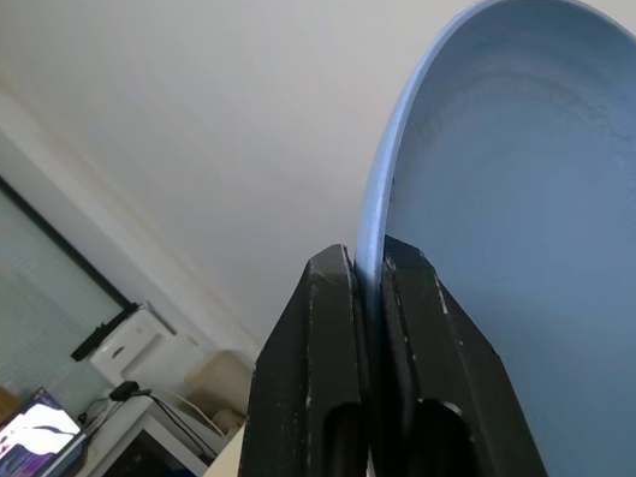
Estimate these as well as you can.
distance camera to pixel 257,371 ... 7 cm
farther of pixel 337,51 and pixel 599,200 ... pixel 337,51
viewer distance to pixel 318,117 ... 85 cm
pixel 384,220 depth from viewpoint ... 8 cm
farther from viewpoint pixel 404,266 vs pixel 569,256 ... pixel 569,256
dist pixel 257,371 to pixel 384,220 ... 3 cm
